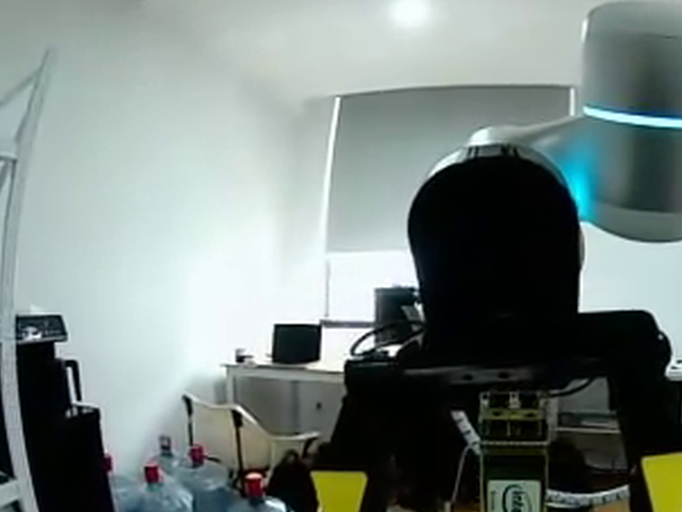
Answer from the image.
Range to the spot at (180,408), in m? 2.373 meters, roughly.
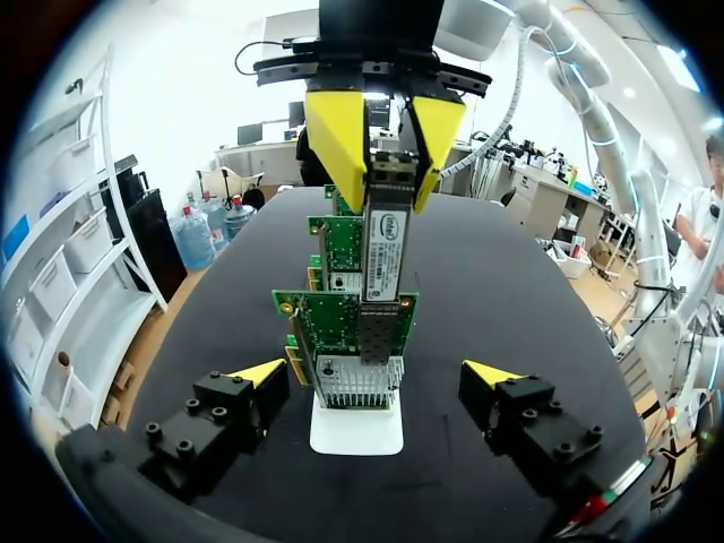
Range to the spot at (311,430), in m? 0.171 meters, roughly.
